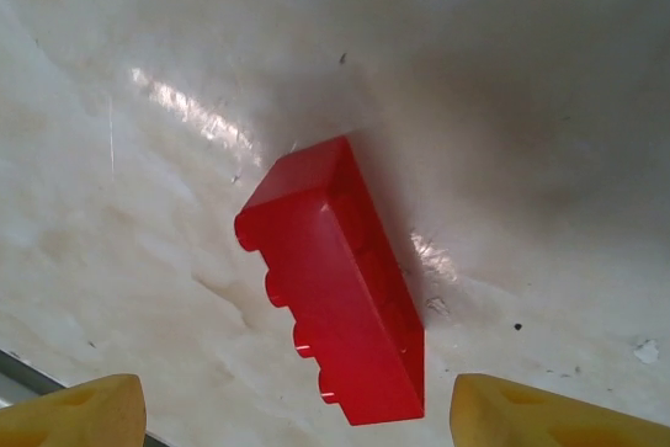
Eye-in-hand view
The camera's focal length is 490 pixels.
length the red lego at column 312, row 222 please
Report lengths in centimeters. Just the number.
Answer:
6.9
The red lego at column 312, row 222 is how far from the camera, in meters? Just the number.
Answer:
0.096
